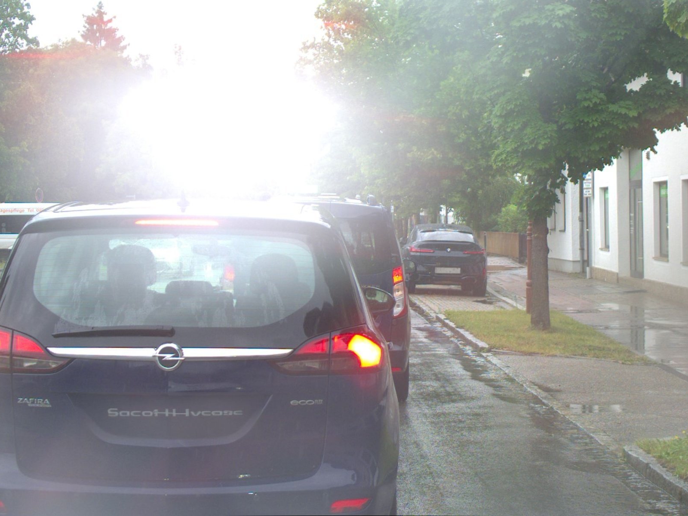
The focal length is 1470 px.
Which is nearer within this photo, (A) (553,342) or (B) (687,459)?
(B) (687,459)

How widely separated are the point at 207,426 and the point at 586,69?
1703cm

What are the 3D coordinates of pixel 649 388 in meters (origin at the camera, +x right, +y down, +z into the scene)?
(2.95, 1.25, 14.24)

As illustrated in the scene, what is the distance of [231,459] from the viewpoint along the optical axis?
545 cm

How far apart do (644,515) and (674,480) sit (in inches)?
29.0

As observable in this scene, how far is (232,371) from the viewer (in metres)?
5.47

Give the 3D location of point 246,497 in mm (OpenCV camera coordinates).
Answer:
(-364, 885, 5474)

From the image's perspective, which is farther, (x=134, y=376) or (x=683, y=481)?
(x=683, y=481)

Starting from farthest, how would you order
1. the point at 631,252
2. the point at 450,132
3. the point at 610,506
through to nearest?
the point at 450,132
the point at 631,252
the point at 610,506

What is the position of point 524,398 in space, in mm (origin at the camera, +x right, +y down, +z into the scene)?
(1656, 1285, 13516)

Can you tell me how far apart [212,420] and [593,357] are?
40.7 ft

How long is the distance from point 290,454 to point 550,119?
549 inches

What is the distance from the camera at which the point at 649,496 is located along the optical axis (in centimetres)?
858

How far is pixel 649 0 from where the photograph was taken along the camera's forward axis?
1858 cm

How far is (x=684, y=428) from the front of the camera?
1130 centimetres

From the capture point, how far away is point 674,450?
373 inches

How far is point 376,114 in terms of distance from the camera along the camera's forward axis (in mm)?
45133

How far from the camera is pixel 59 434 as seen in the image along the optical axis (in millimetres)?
5458

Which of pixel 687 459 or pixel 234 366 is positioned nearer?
pixel 234 366

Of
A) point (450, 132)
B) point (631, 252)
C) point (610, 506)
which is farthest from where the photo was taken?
point (450, 132)

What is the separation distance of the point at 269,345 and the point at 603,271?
35306 mm

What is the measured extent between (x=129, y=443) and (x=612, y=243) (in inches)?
1359

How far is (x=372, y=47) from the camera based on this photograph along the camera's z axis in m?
46.2
